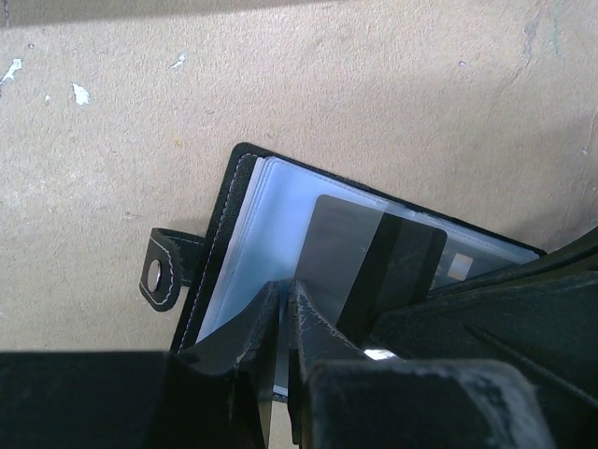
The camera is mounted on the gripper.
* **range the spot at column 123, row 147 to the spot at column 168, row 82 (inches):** 1
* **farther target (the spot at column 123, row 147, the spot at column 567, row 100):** spot at column 567, row 100
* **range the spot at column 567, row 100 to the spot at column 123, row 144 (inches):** 8
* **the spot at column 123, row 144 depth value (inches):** 5
